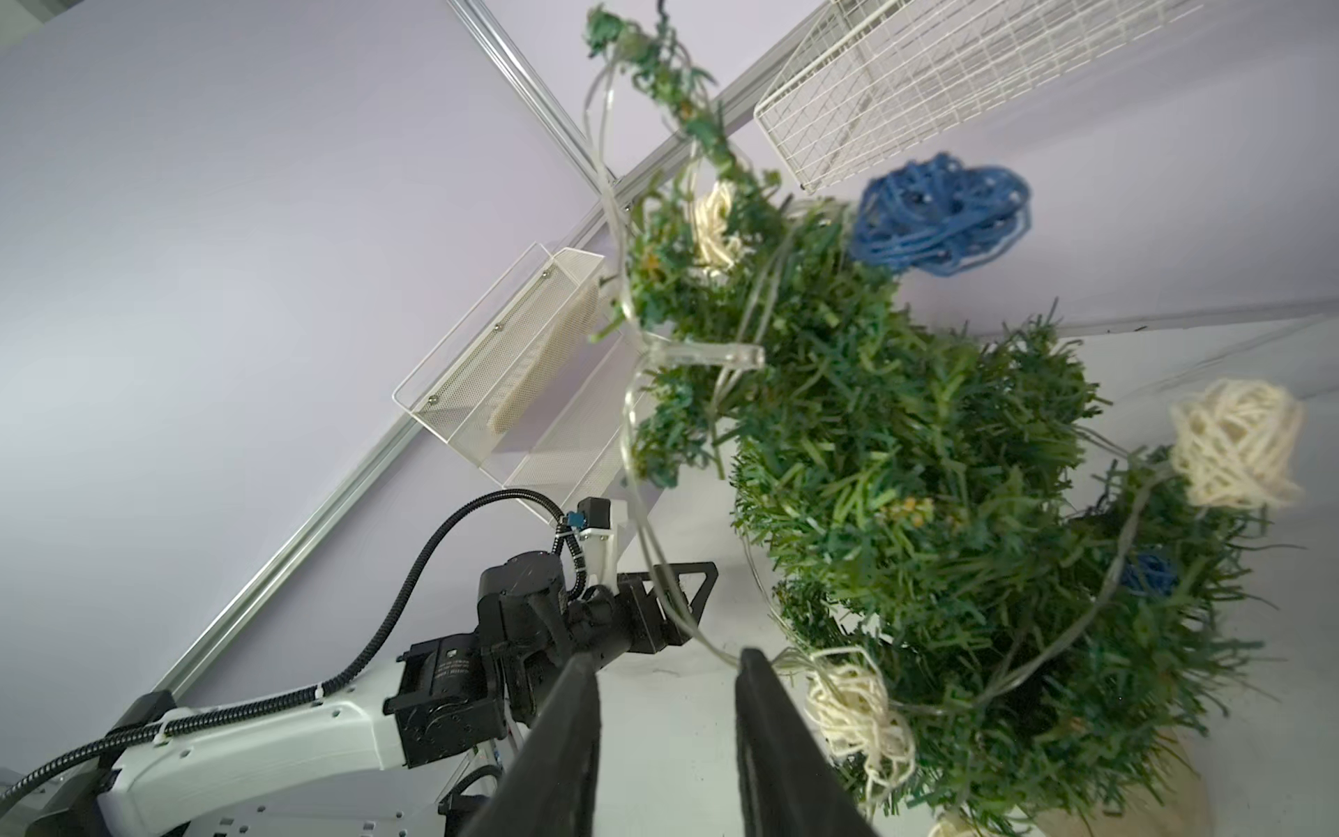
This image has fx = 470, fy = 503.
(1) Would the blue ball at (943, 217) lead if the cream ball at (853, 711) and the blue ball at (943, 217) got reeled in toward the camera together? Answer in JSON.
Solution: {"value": "yes"}
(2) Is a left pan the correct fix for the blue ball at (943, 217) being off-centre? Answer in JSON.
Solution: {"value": "no"}
